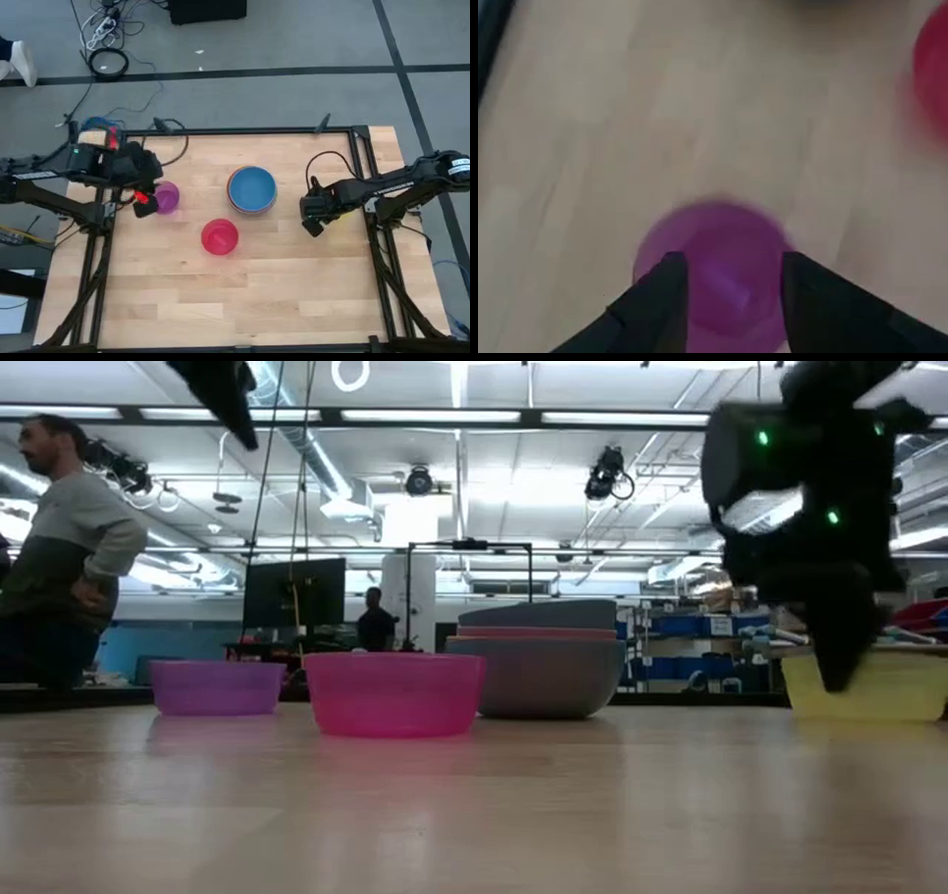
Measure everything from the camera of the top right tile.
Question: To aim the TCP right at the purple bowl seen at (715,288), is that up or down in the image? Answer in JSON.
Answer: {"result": "down"}

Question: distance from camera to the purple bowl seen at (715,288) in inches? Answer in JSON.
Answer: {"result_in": 14.2}

